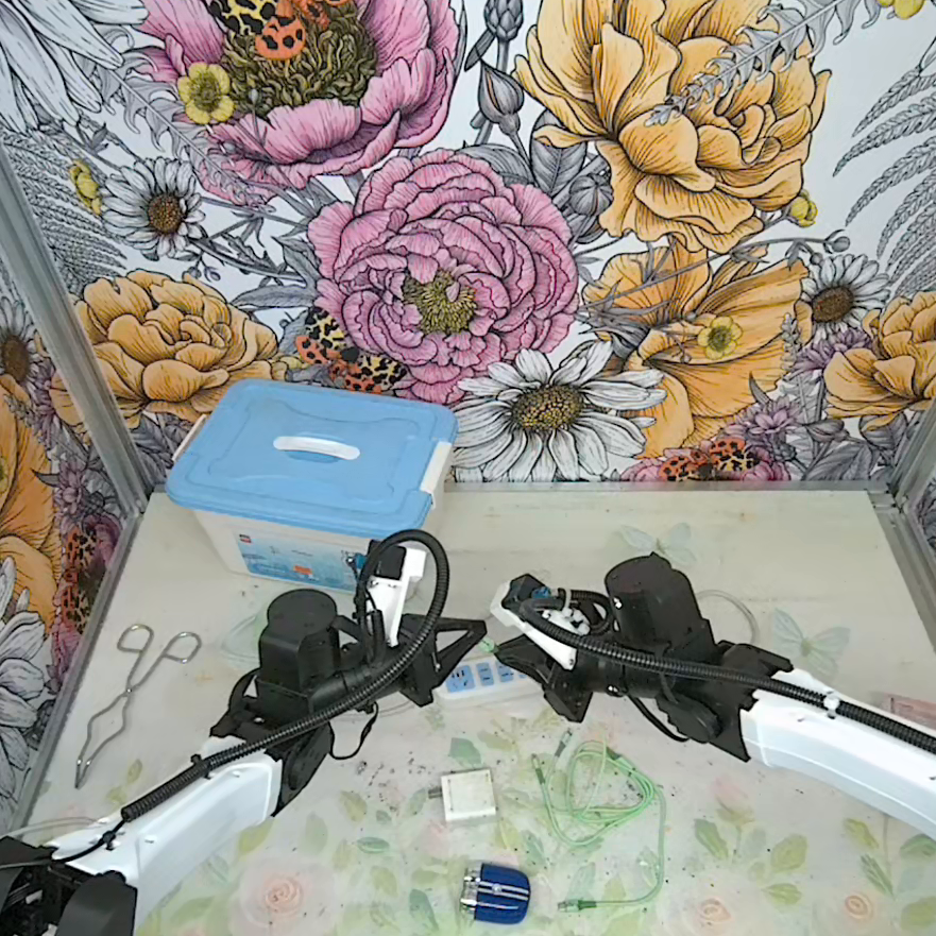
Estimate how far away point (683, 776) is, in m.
0.939
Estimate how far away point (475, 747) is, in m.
0.969
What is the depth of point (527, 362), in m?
1.117
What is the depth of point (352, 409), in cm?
109.9
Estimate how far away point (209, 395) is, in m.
1.153
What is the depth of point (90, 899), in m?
0.435
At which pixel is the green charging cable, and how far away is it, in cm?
(590, 792), 92.8 cm
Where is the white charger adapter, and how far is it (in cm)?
(468, 795), 89.1 cm
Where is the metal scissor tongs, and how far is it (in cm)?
(137, 637), 106.6 cm
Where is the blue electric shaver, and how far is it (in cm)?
(492, 892), 82.3 cm
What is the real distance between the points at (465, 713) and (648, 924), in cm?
31.1
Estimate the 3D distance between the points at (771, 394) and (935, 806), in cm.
78.6
